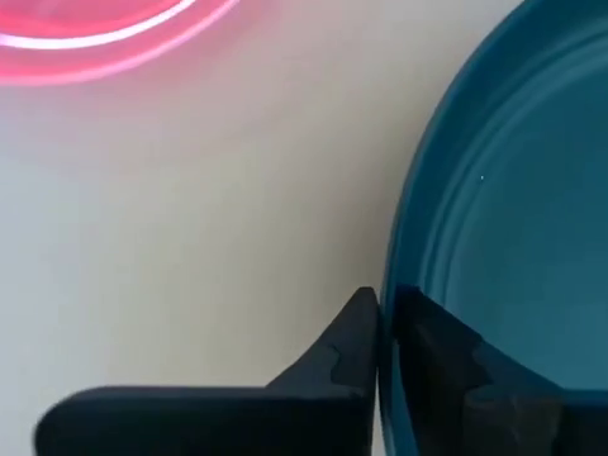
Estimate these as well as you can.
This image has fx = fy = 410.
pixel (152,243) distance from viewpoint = 13 cm
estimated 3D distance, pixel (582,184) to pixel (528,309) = 4 cm
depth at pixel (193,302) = 13 cm
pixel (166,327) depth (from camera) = 13 cm
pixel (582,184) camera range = 12 cm
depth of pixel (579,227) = 12 cm
